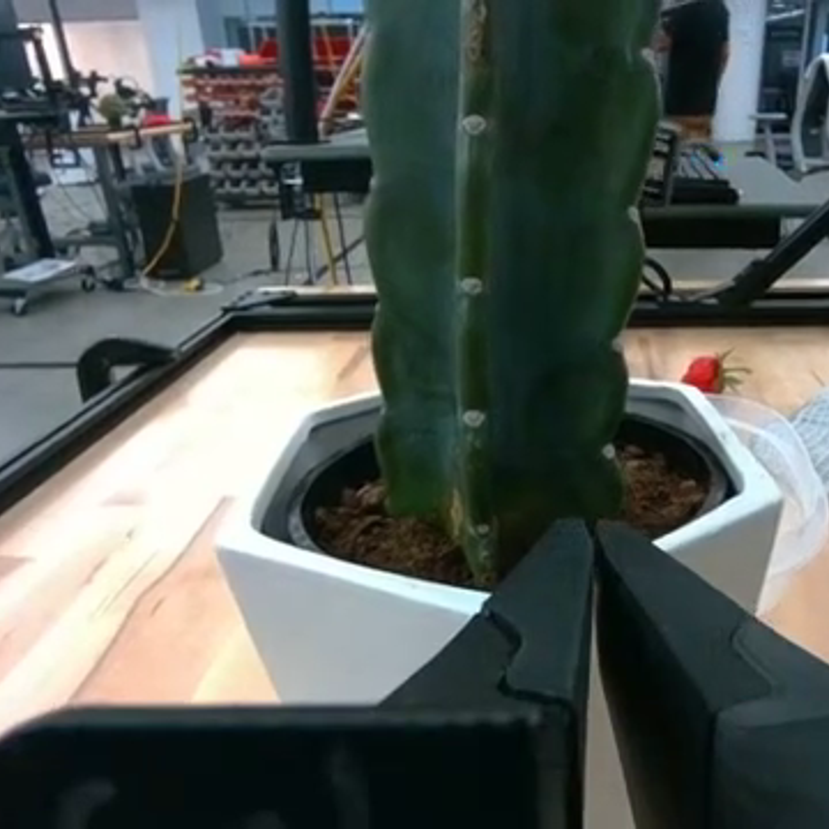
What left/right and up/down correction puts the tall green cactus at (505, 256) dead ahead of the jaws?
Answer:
Shift 1.4 cm left and 3.4 cm up.
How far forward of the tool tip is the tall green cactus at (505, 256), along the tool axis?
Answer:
6.2 cm along the approach axis.
